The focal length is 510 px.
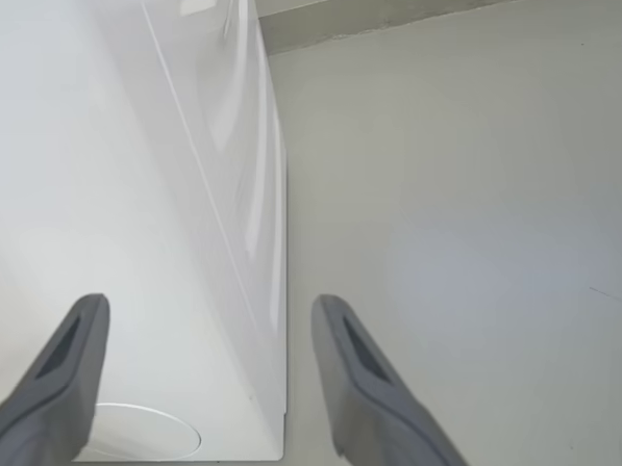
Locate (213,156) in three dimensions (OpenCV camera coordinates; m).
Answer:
(-0.049, -0.039, 0.257)

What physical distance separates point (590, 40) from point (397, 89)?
24.1cm

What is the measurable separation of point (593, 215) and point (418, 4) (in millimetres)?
432

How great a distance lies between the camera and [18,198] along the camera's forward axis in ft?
0.60

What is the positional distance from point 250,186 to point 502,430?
0.844 feet

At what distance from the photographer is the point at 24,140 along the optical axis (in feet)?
0.54

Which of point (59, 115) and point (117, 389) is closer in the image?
point (59, 115)

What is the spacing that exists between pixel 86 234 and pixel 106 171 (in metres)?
0.04

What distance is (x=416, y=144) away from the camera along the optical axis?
64.3cm

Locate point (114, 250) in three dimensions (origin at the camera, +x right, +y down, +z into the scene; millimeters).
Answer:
(-82, 7, 206)

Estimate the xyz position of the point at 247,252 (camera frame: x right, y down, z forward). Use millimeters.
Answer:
(-40, 12, 321)

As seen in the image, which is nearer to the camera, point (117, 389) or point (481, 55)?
point (117, 389)

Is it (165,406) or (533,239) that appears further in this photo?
(533,239)

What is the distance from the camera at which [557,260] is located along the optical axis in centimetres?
51.0

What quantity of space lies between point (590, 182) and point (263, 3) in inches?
20.80

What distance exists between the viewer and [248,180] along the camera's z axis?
13.88 inches

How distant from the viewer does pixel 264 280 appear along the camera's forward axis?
36.9cm

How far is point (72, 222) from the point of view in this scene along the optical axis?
0.634 ft

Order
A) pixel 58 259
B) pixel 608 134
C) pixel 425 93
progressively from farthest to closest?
pixel 425 93 → pixel 608 134 → pixel 58 259

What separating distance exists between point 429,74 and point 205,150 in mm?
558

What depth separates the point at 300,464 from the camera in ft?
1.30

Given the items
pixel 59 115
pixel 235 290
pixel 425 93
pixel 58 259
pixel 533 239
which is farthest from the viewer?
pixel 425 93

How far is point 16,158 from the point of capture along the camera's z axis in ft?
0.55
